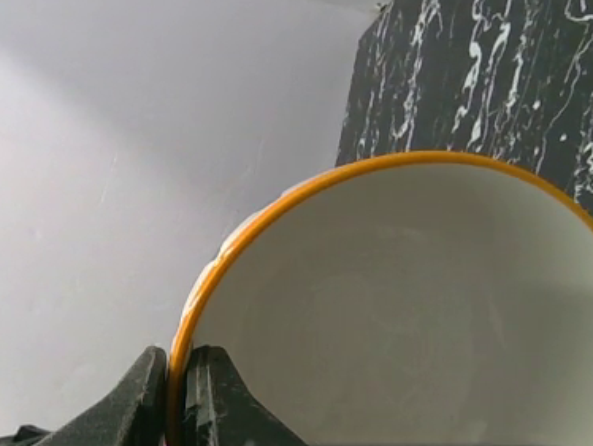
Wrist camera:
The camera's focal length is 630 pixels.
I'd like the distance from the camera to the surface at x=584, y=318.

About 172 millimeters.

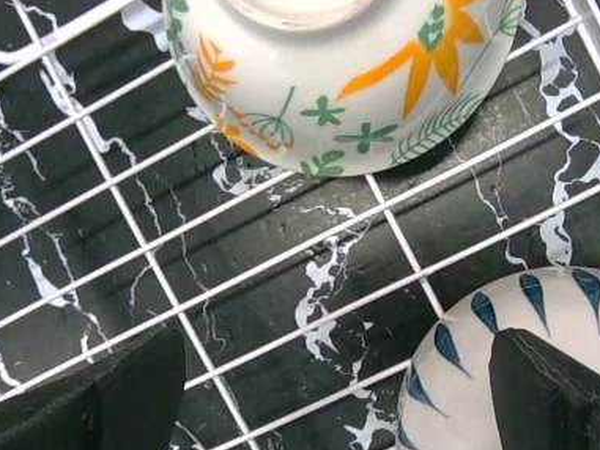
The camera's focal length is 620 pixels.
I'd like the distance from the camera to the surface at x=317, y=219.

About 263 millimeters.

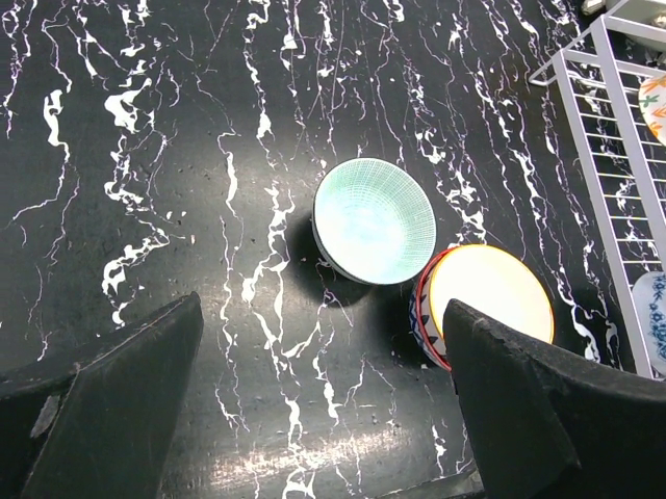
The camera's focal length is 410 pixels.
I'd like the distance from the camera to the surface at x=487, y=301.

About 337 millimeters.

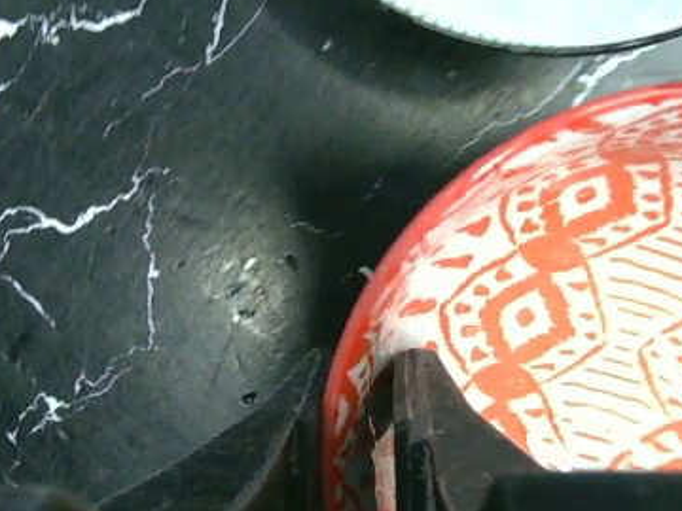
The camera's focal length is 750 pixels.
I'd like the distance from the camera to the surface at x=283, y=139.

About 171 millimeters.

